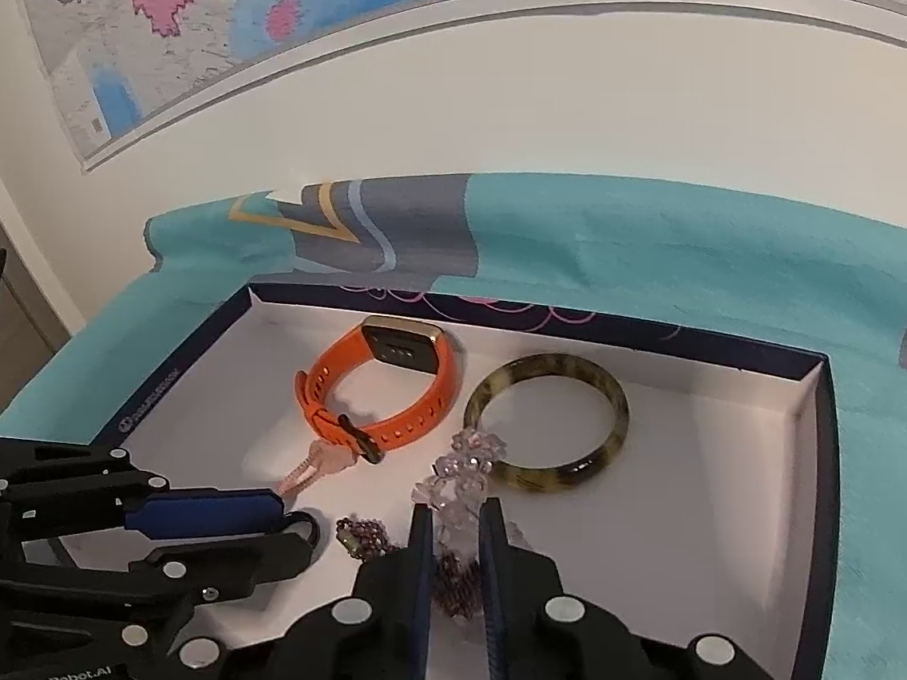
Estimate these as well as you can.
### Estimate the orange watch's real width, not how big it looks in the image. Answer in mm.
The orange watch: about 66 millimeters.

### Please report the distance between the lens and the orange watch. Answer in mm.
Somewhere near 214 millimeters.

